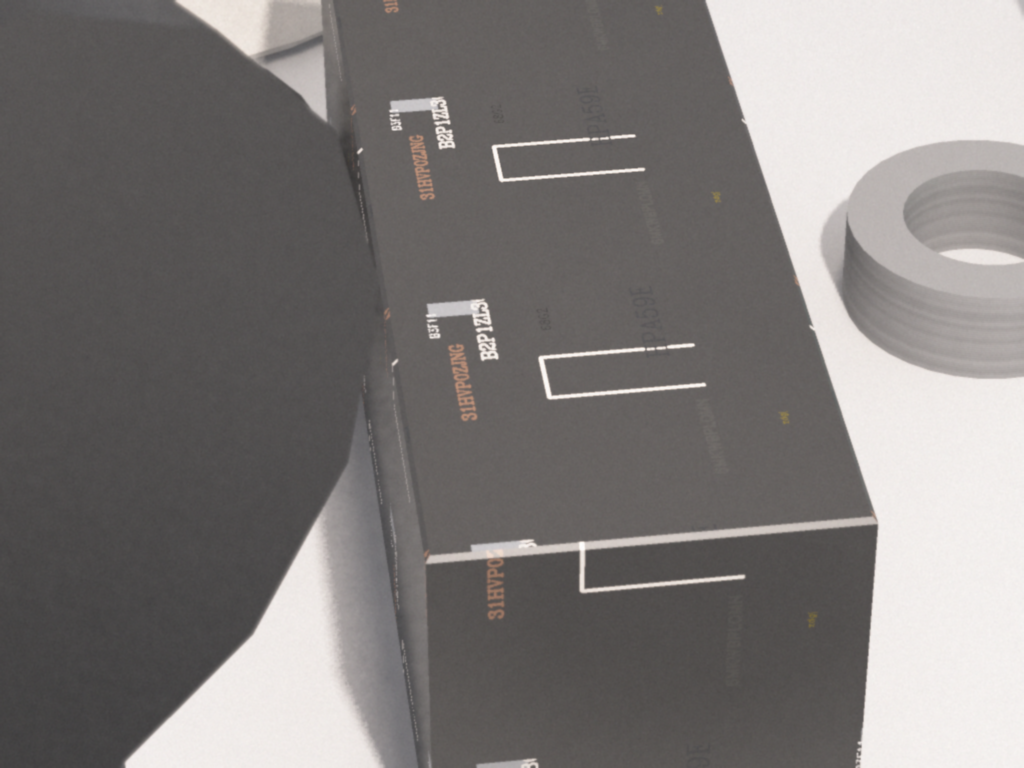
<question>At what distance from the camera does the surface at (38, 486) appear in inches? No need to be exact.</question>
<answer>13</answer>
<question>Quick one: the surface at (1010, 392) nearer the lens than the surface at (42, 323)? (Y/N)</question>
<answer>N</answer>
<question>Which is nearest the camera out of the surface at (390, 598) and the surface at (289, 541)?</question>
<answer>surface at (289, 541)</answer>
